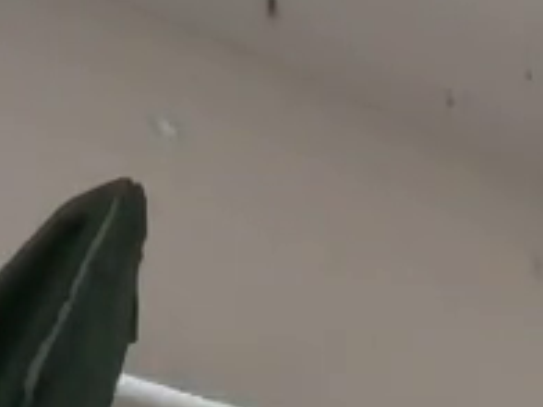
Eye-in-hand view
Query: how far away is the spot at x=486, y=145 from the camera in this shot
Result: approximately 25.6 cm
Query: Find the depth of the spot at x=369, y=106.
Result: approximately 25.6 cm
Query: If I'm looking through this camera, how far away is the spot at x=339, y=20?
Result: approximately 24.7 cm
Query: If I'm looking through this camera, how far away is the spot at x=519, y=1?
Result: approximately 23.7 cm
